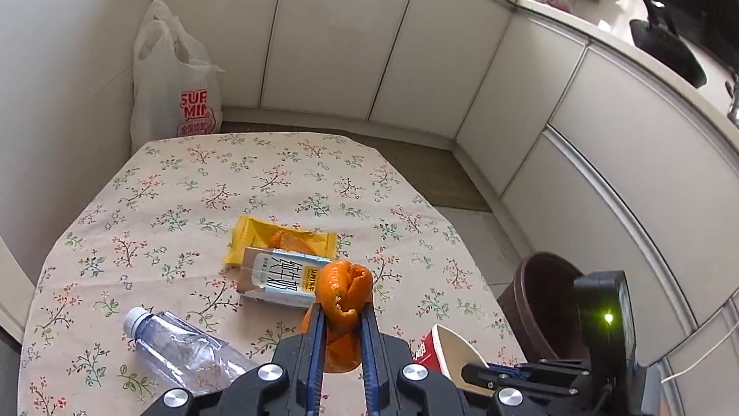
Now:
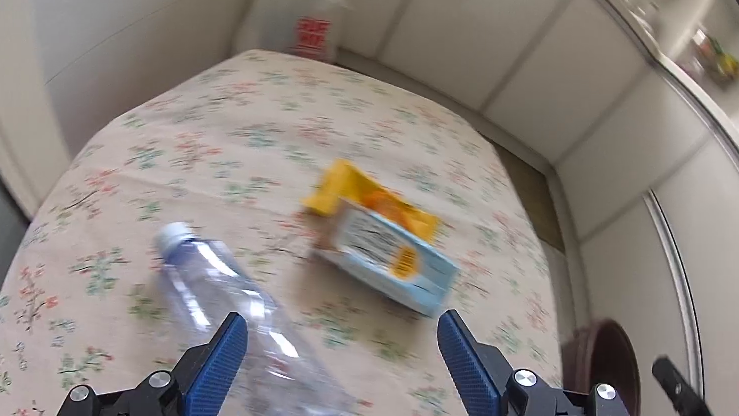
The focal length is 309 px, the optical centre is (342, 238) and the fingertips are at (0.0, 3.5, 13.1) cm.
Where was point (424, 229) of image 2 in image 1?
[323, 247]
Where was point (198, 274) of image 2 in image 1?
[165, 341]
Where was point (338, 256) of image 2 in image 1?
[260, 292]
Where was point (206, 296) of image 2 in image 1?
[176, 355]
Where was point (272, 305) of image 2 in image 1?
[227, 346]
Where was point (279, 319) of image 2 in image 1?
[235, 354]
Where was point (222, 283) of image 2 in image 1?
[185, 341]
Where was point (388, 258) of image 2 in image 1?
[297, 281]
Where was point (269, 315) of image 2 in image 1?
[227, 354]
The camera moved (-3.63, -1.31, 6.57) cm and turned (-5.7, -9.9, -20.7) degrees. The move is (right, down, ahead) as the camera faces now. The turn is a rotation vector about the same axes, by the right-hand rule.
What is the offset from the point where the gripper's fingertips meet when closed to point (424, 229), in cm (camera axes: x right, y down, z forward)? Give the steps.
Match in image 1: (323, 247)
Lens distortion: small
With the camera's turn undone = (323, 247) rotated by (5.7, 9.9, 20.7) degrees = (379, 219)
Shift in x = 379 - 424 = -45 px
Pixels from centre = 379 - 342 = 37 px
Depth = (focal length * move right - pixels from centre * move ahead) / shift = (309 * (-3.63) - 37 * 6.57) / (-45) = (-1121.67 - 243.09) / (-45) = -1364.76 / (-45) = 30.3 cm
Right of the camera = (x - centre x) * depth / focal length = (424 - 342) * 30.3 / 309 = 8.0 cm
Down from the camera = (y - centre y) * depth / focal length = (229 - 238) * 30.3 / 309 = -0.9 cm
From the fingertips = (right, down, depth) - fingertips = (8.0, -0.9, 30.3) - (0.0, 3.5, 13.1) = (8.0, -4.4, 17.2) cm
If I closed now, would that point be between the fingertips? no
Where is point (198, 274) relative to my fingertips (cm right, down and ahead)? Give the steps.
Match in image 1: (165, 341)
Lens distortion: too large to triangulate
Estimated depth ~ 18.9 cm
Right of the camera ~ -9.6 cm
Down from the camera ~ 2.4 cm
From the fingertips = (right, down, depth) - fingertips = (-9.6, 2.4, 18.9) - (0.0, 3.5, 13.1) = (-9.6, -1.1, 5.8) cm
If I closed now, would that point be between the fingertips? no
